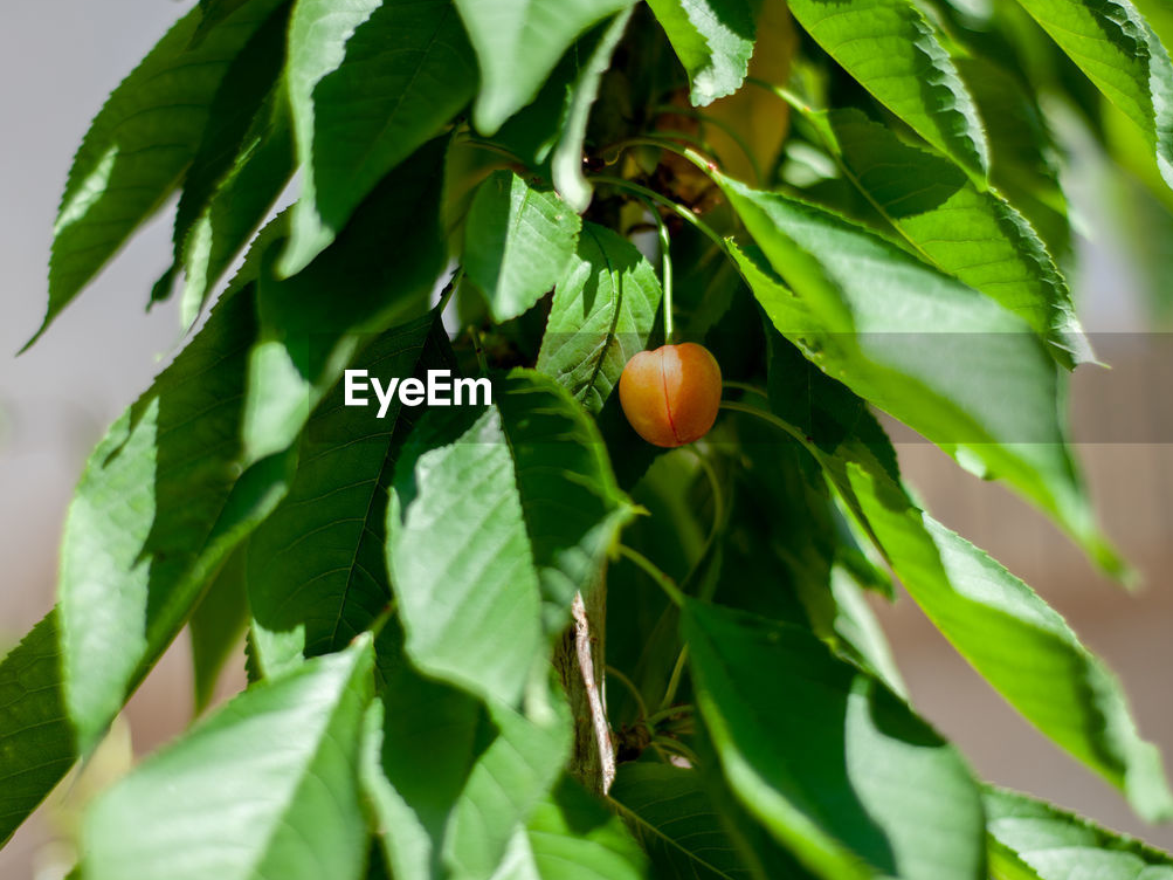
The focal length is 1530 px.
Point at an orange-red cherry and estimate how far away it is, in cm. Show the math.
Position in the image: (671, 393)
Edges: (639, 434), (705, 349)
Span in pixels = √((705 − 639)² + (434 − 349)²) = 108 px
Actual span ≈ 2.0 cm
Depth = focal length × actual span ÷ span in pixels = 1530 × 2.0 ÷ 108 = 28.3 cm
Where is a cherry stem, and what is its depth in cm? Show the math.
Position in the image: (667, 279)
Edges: (650, 205), (670, 343)
Span in pixels = √((670 − 650)² + (343 − 205)²) = 139 px
Actual span ≈ 2.8 cm
Depth = focal length × actual span ÷ span in pixels = 1530 × 2.8 ÷ 139 = 30.8 cm
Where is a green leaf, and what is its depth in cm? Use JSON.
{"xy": [971, 592], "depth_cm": 25.8}
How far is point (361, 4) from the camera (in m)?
0.264
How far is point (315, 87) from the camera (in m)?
0.249
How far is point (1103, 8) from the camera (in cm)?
28.9
